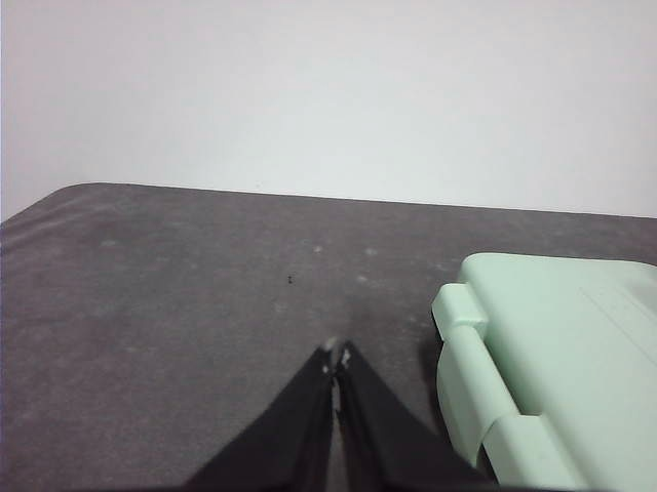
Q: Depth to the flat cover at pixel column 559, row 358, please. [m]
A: Roughly 0.244 m from the viewpoint.
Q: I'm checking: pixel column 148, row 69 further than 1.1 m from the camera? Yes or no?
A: no
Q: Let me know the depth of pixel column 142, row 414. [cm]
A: Somewhere near 30.0 cm.
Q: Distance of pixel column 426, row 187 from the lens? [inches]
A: 28.9 in from the camera.
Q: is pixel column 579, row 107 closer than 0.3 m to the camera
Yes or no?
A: no
